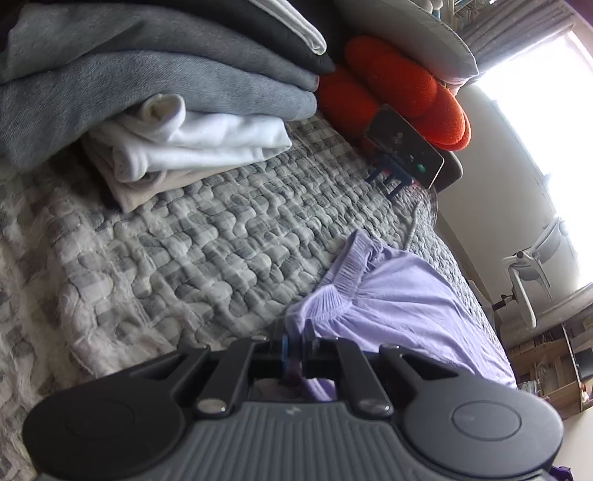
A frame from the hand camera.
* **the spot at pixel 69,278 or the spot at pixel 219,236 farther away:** spot at pixel 219,236
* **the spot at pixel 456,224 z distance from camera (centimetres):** 204.7
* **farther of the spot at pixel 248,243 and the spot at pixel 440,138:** spot at pixel 440,138
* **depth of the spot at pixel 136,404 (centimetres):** 5.6
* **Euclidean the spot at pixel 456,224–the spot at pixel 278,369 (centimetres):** 243.3
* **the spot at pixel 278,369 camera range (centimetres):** 9.8
